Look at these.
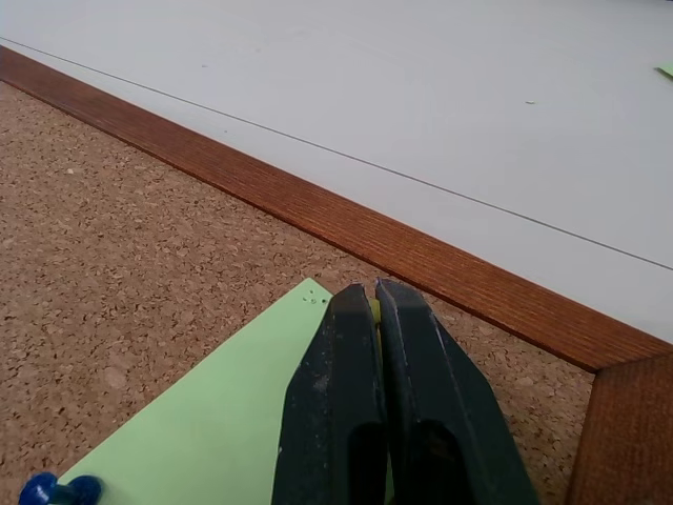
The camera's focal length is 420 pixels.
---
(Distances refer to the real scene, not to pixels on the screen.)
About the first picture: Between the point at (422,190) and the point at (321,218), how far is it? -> About 5cm
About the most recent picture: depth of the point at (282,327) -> About 11cm
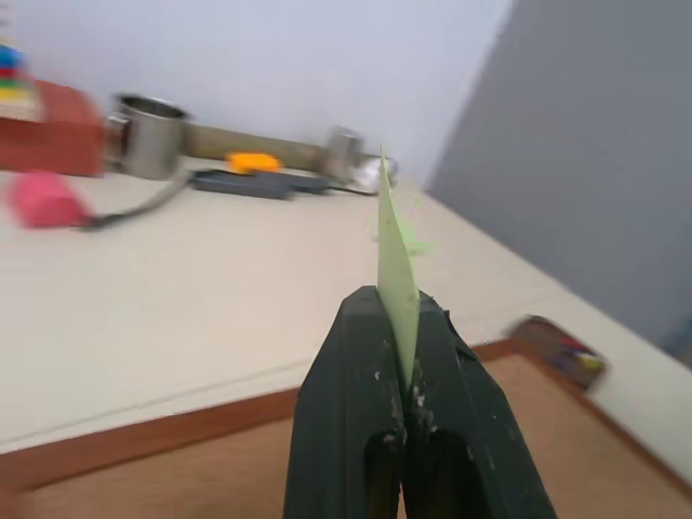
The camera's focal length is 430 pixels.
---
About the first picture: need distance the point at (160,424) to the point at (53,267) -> About 6cm
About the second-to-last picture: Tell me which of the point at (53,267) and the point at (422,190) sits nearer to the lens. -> The point at (53,267)
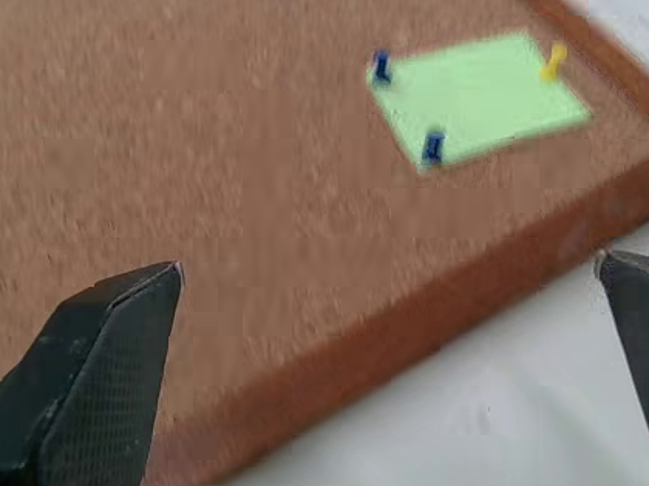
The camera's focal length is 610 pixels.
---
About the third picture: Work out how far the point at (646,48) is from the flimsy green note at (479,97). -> About 10cm
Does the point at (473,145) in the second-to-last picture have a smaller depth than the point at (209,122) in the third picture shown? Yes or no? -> No
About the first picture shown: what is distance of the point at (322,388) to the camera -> About 6cm
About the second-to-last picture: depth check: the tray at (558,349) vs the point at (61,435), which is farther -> The tray at (558,349)
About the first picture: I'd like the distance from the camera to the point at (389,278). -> About 12cm
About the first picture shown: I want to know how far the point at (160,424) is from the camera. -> About 9cm
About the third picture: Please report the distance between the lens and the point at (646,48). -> About 27cm
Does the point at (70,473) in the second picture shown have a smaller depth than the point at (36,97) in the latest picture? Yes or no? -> Yes
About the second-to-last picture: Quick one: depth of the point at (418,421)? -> About 6cm
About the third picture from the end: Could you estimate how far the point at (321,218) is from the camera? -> About 13cm
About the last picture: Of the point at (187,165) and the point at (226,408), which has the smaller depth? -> The point at (226,408)
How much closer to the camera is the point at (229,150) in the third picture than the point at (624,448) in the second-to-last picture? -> 12cm
